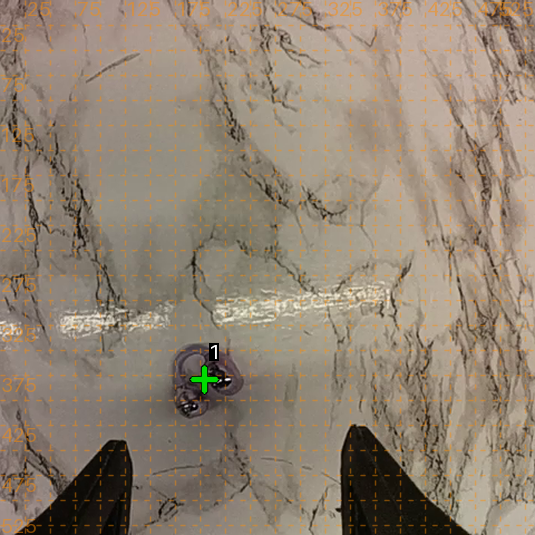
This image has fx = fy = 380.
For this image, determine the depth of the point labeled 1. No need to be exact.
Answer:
Roughly 6 inches.
